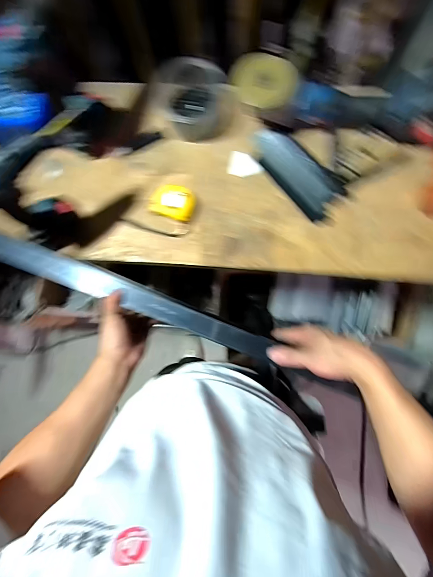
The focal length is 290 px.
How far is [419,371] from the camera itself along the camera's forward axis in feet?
3.872

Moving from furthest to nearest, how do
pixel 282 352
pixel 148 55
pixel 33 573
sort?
pixel 148 55 > pixel 282 352 > pixel 33 573

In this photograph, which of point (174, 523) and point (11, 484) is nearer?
point (174, 523)

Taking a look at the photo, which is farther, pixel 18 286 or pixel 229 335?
pixel 18 286

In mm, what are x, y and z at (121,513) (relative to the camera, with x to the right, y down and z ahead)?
(-69, 165, 214)

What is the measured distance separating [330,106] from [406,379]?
3.809ft

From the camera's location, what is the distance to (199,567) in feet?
0.595

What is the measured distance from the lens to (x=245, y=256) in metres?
0.572

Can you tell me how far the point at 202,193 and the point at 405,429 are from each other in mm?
505

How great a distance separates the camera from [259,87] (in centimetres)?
51.4

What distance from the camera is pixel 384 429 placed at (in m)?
0.374

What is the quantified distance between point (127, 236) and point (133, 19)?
58.6 centimetres

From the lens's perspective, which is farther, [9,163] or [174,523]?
[9,163]

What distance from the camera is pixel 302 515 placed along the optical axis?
0.743ft

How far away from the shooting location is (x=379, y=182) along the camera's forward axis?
56.1cm

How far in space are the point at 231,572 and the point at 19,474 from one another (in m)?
0.297

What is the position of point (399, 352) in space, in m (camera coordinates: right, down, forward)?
(0.784, 0.275, 1.246)

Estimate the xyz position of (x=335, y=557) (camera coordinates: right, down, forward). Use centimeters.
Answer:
(8.3, 18.7, 20.3)

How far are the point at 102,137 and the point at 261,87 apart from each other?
12.90 inches

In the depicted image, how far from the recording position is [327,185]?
0.556 m

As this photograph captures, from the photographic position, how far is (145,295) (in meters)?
0.478

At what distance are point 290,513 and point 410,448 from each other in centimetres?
21.1

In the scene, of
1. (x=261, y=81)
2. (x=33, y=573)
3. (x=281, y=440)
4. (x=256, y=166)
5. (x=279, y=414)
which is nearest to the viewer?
(x=33, y=573)
